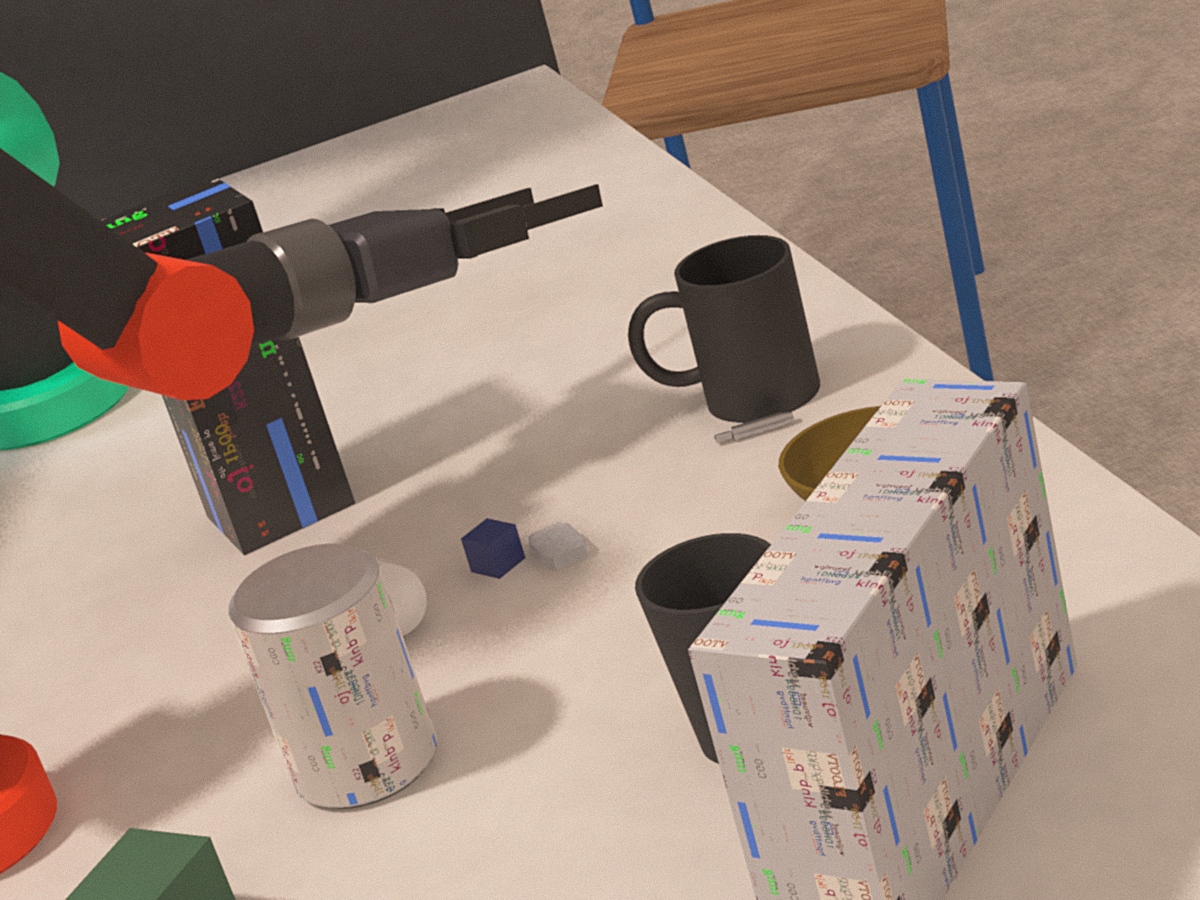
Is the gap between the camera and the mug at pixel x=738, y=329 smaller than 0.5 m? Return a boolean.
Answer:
False
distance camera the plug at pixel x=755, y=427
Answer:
1.32 m
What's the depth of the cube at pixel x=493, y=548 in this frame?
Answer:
1.25 m
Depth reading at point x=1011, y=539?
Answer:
0.98 m
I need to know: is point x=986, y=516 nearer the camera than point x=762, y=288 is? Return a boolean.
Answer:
True
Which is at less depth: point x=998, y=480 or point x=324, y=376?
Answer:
Point x=998, y=480
